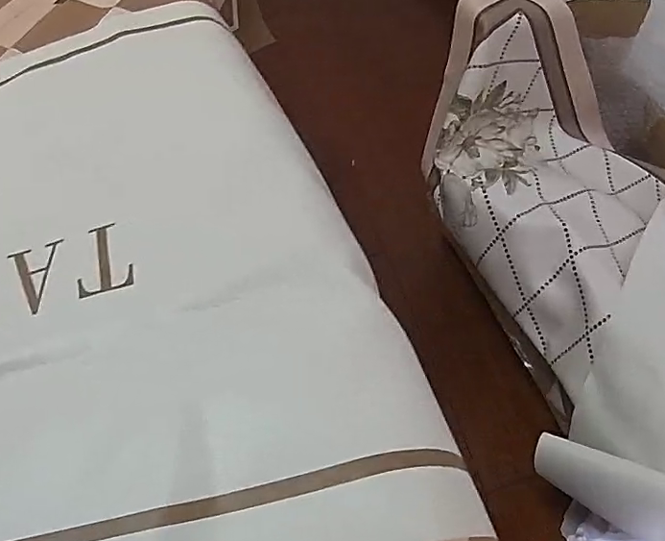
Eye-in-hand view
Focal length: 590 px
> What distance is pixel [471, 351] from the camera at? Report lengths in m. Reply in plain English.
From the lens, pixel [471, 351] is about 0.649 meters away.
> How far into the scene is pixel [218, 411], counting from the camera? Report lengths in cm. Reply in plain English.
Pixel [218, 411] lies at roughly 15.0 centimeters from the camera.
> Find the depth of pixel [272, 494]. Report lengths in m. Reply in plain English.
In this image, the depth of pixel [272, 494] is roughly 0.137 meters.
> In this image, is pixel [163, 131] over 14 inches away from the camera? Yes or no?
no
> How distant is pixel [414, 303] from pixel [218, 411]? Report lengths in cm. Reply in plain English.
distance from pixel [218, 411] to pixel [414, 303] is roughly 55.6 centimeters
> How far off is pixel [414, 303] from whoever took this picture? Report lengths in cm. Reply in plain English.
Pixel [414, 303] is at a depth of 69.2 centimeters.
